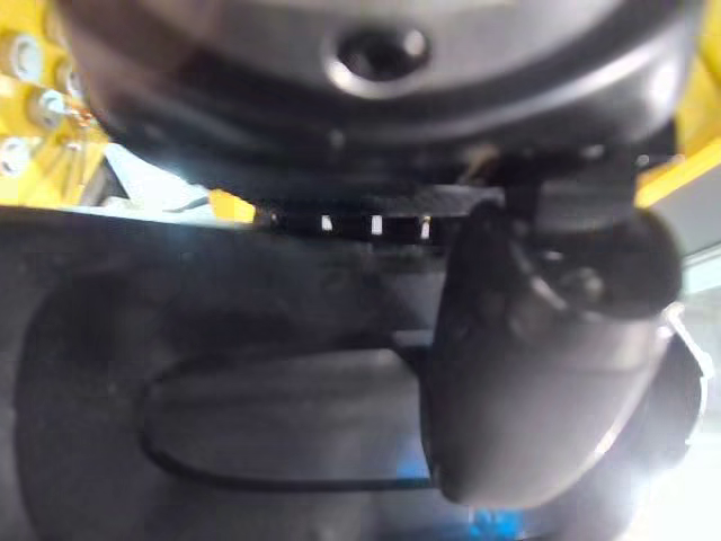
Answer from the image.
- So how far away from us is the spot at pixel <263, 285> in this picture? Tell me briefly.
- Maybe 0.088 m.
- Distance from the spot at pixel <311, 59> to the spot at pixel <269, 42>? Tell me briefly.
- It comes to 0.005 m.
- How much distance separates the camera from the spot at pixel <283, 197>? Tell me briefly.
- It's 0.075 m away.
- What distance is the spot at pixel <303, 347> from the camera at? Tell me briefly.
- About 0.086 m from the camera.
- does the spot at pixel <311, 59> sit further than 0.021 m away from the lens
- yes
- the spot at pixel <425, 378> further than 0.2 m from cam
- no
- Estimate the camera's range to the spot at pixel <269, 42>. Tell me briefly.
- 0.042 m, roughly.
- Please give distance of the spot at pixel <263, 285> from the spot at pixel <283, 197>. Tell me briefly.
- Roughly 0.025 m in a straight line.
